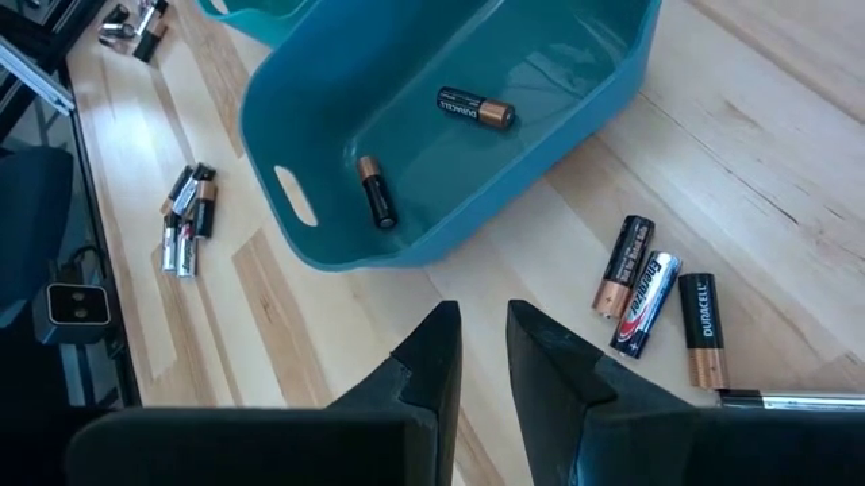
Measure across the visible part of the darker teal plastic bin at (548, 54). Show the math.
Real size ≈ 18.7 cm
Edges: (243, 135), (587, 135)
Apparent size = 587 - 243 = 344 px
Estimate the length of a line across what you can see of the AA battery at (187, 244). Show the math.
Real size ≈ 4.7 cm
Edges: (187, 222), (187, 277)
Apparent size = 277 - 222 = 55 px
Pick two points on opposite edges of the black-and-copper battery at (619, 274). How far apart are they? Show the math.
Real size ≈ 4.9 cm
Edges: (604, 316), (641, 218)
Apparent size = √((641 - 604)² + (316 - 218)²) = 105 px
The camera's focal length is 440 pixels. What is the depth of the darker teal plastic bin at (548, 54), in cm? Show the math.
Depth = focal length · real size / apparent size = 440 · 18.7 / 344 = 23.9 cm
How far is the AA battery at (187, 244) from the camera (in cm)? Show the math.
Depth = focal length · real size / apparent size = 440 · 4.7 / 55 = 37.6 cm
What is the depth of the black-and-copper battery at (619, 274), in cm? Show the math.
Depth = focal length · real size / apparent size = 440 · 4.9 / 105 = 20.5 cm
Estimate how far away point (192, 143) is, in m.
0.414
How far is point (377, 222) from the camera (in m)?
0.275
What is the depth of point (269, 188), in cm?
23.0
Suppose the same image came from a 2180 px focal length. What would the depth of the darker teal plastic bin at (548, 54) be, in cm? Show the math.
Depth = focal length · real size / apparent size = 2180 · 18.7 / 344 = 118.5 cm
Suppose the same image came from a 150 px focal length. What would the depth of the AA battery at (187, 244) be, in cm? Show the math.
Depth = focal length · real size / apparent size = 150 · 4.7 / 55 = 12.8 cm
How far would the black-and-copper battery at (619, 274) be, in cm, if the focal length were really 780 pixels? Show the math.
Depth = focal length · real size / apparent size = 780 · 4.9 / 105 = 36.4 cm
